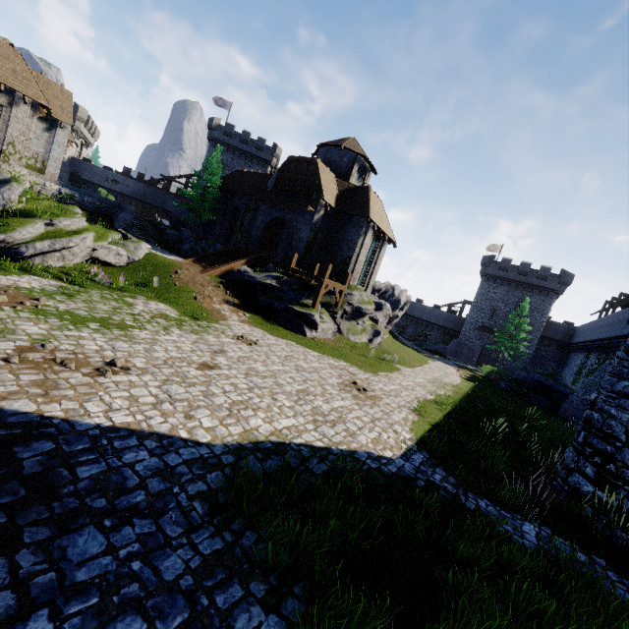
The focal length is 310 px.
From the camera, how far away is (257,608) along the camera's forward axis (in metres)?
3.67

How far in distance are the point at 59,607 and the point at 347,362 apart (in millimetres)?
14652

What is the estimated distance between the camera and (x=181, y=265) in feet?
66.6

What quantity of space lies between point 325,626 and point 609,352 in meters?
34.4

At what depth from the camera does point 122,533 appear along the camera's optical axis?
12.7 feet

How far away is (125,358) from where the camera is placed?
8.05 meters

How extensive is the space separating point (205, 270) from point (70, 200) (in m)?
19.1

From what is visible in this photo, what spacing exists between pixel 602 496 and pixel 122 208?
36398 mm

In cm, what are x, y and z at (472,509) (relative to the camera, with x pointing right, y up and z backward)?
(368, -455, -733)

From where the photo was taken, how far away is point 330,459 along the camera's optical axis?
22.9ft

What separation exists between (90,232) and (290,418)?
1576cm

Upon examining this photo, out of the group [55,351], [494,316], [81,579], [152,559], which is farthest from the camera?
[494,316]

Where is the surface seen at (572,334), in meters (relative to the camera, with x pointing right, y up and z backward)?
(36.86, -2.88, -44.94)

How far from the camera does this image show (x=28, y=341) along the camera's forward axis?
7.16 m

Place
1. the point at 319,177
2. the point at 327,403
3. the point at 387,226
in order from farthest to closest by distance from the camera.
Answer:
the point at 387,226
the point at 319,177
the point at 327,403

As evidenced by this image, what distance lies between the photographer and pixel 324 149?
29266 mm

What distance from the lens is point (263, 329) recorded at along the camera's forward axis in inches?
704

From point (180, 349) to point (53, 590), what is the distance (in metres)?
7.40

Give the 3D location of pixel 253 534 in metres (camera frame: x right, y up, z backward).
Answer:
(-0.91, -3.25, -4.66)

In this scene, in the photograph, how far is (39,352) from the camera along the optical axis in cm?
687

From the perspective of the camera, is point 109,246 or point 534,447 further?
point 109,246

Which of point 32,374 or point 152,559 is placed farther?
point 32,374

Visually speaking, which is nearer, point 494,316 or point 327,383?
point 327,383
